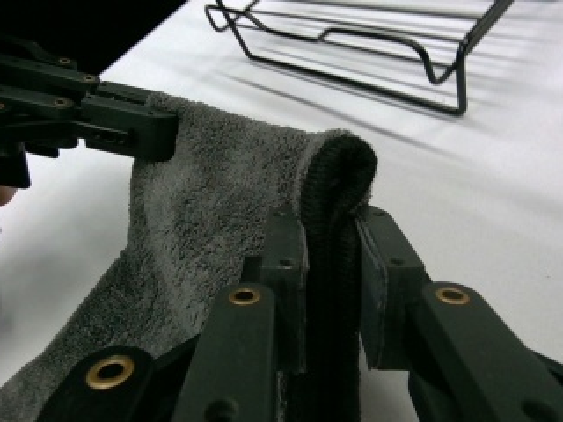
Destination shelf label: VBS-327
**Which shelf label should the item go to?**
Shelf VBS-327

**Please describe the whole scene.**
Black gripper fingers in the foreground are around the folded edge of a dark grey fuzzy cloth, while another black gripper is at the cloth's corner on the left. Behind them, a black wire rack sits on a white surface.

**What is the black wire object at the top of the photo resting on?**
It is resting on a white surface.

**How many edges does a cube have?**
A cube has 12 edges.

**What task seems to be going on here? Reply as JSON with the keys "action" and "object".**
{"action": "handling with two grippers", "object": "grey cloth"}

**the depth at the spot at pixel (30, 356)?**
It's roughly 22.7 centimeters from the lens.

